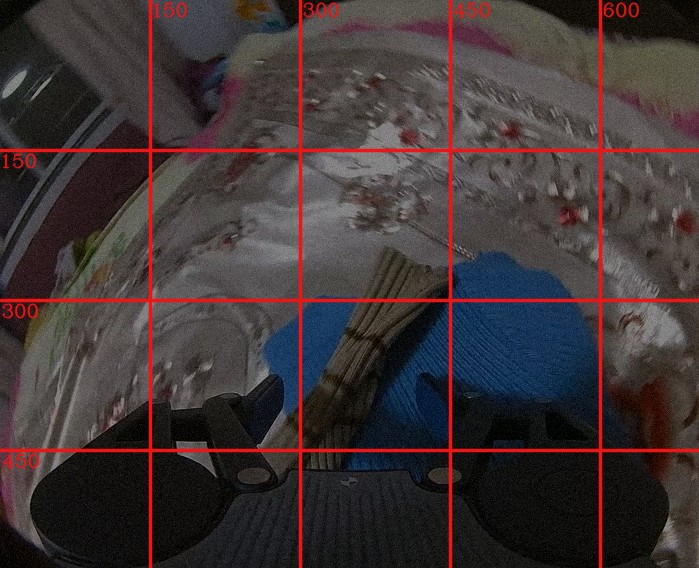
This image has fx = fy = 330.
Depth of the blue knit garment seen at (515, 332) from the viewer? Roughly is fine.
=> About 16 centimeters.
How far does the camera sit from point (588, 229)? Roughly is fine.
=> About 19 centimeters.
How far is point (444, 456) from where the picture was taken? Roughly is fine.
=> About 6 centimeters.
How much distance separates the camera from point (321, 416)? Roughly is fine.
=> About 15 centimeters.
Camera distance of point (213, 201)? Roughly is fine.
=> About 47 centimeters.
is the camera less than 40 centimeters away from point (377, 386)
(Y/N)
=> Y.
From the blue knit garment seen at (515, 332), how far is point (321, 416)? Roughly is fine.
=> About 11 centimeters.
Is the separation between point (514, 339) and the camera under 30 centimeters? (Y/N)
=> Y.
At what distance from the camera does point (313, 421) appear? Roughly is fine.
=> About 15 centimeters.
